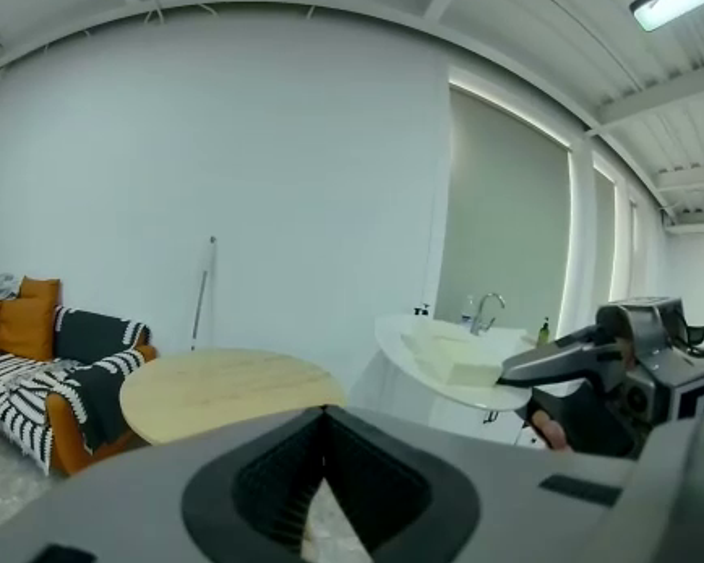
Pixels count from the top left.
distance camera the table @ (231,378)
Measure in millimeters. 602 millimeters
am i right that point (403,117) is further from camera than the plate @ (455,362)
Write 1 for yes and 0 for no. 1
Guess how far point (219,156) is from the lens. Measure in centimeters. 107.3 centimeters
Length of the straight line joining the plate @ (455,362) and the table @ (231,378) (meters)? 0.629 meters
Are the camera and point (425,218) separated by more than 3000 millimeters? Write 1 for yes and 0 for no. 0
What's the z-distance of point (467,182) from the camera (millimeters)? 1447 millimeters
